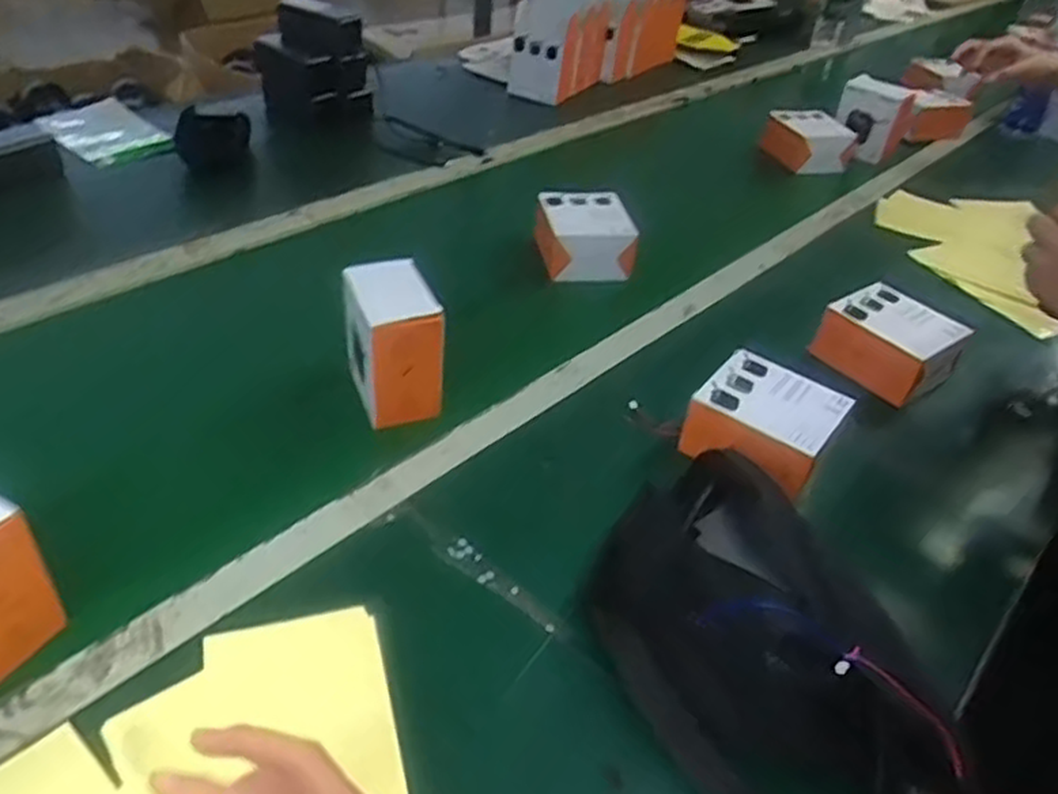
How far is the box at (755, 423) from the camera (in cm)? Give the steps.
Endpoints: (694, 392), (822, 452)
Physical size ≈ 12.6 cm
Apparent size = √((822 − 694)² + (452 − 392)²) = 141 px
Focal length ≈ 800 px
Depth = focal length × physical size ÷ apparent size = 800 × 12.6 ÷ 141 = 71.5 cm
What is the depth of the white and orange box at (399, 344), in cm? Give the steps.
Endpoints: (388, 259), (404, 424)
Physical size ≈ 15.1 cm
Apparent size = √((404 − 388)² + (424 − 259)²) = 166 px
Depth = focal length × physical size ÷ apparent size = 800 × 15.1 ÷ 166 = 72.8 cm
